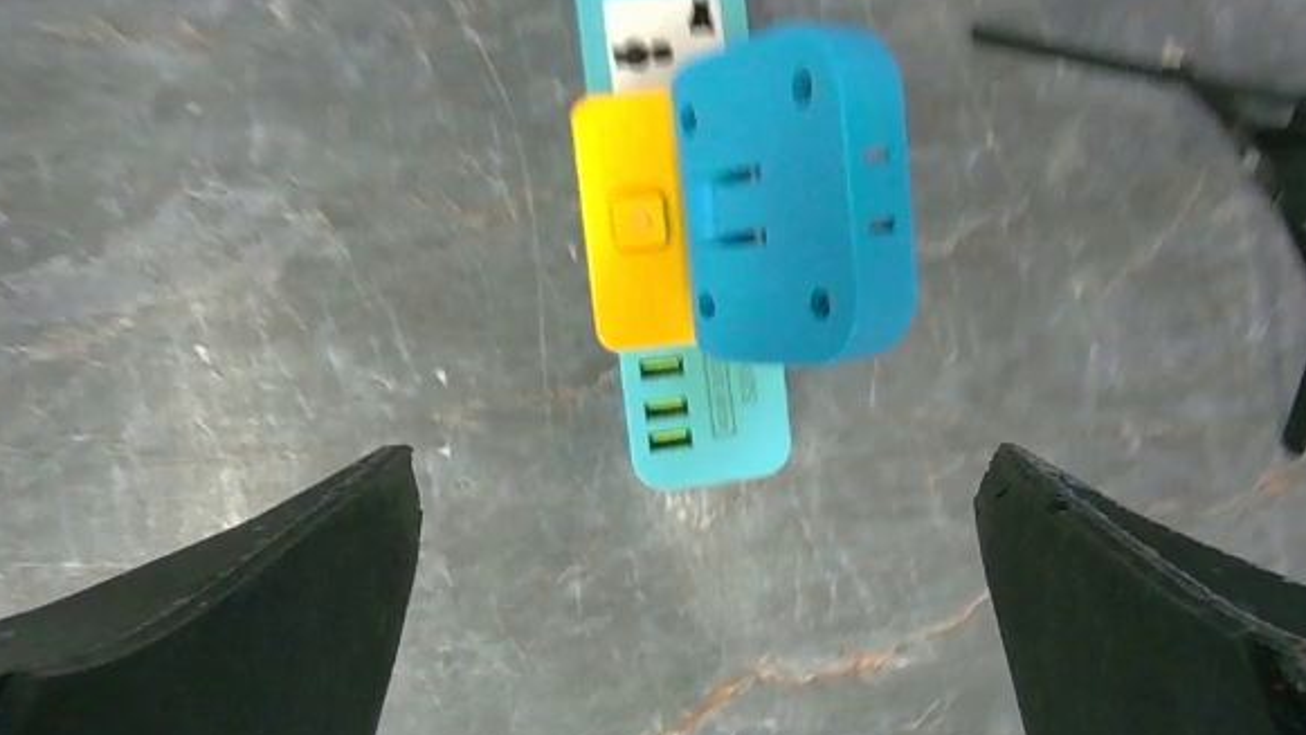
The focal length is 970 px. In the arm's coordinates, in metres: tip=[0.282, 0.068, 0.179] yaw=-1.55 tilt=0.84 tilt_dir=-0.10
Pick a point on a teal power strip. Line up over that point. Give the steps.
Teal power strip: at (709, 407)
Spot straight below the gripper: (644, 387)
Error right in the image ≈ 0.020 m
Error up in the image ≈ -0.006 m
Image right, in the arm's axes = (cos(yaw), sin(yaw)) = (cos(-1.55), sin(-1.55)) = (0.021, -1.000)
Image up, in the arm's axes = (-sin(yaw), cos(yaw)) = (1.000, 0.021)
Move = error right × image right + error up × image up = 0.020 × (0.021, -1.000) + (-0.006) × (1.000, 0.021) = (-0.006, -0.020) m
Target = tip + move = (0.282, 0.068) + (-0.006, -0.020) = (0.276, 0.048) m
Distance to move = √((-0.006)² + (-0.020)²) = 0.021 m
Lined up to begin with (within 0.02 m)? 0.021 ≥ 0.02, so no
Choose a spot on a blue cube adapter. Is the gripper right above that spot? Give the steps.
Blue cube adapter: at (787, 106)
Spot straight below the gripper: (644, 387)
Error right in the image ≈ 0.021 m
Error up in the image ≈ 0.062 m
Image right, in the arm's axes = (cos(yaw), sin(yaw)) = (cos(-1.55), sin(-1.55)) = (0.021, -1.000)
Image up, in the arm's axes = (-sin(yaw), cos(yaw)) = (1.000, 0.021)
Move = error right × image right + error up × image up = 0.021 × (0.021, -1.000) + 0.062 × (1.000, 0.021) = (0.062, -0.020) m
Target = tip + move = (0.282, 0.068) + (0.062, -0.020) = (0.344, 0.048) m
Distance to move = √(0.062² + (-0.020)²) = 0.065 m
Lined up (within 0.02 m)? 0.065 ≥ 0.02, so no
